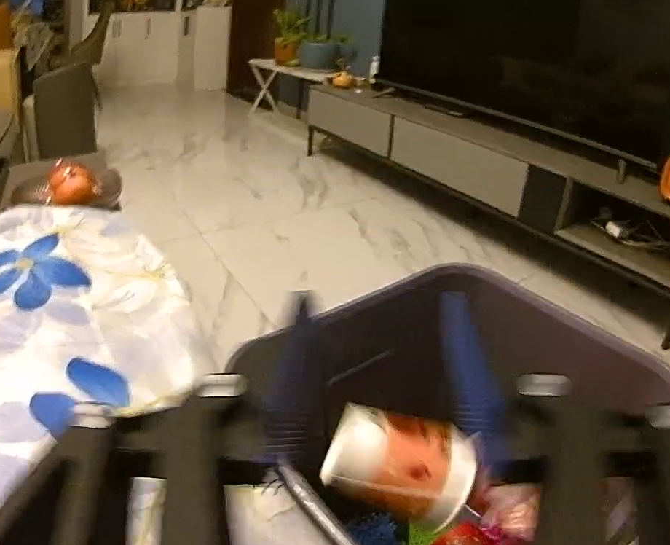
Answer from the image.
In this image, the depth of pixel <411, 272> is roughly 1389 mm.
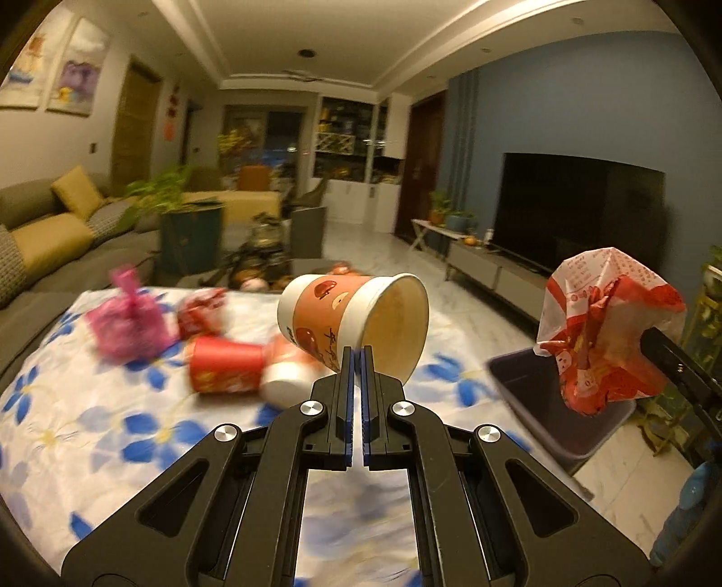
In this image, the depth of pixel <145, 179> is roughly 2341 mm.
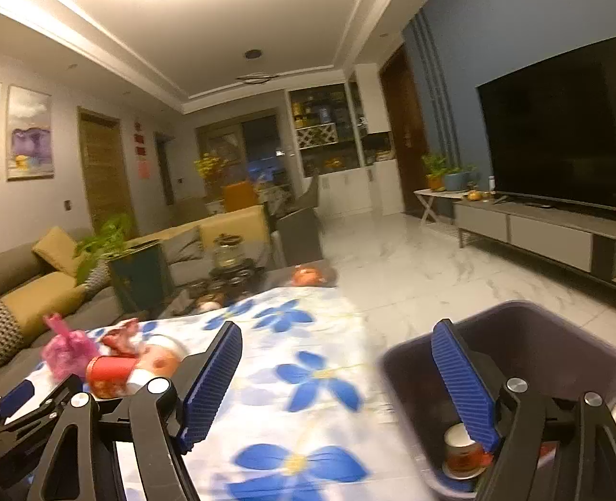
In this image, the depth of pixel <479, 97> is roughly 1687 mm.
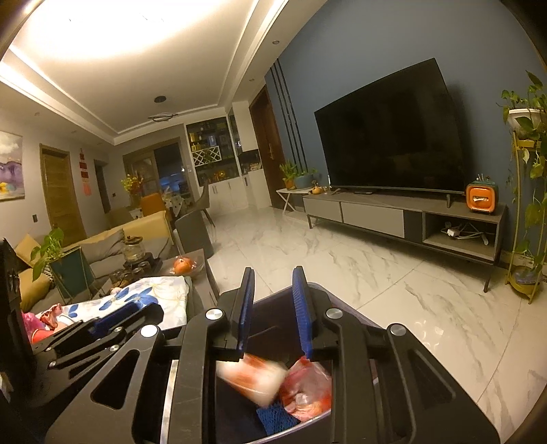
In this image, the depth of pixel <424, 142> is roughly 1024 mm.
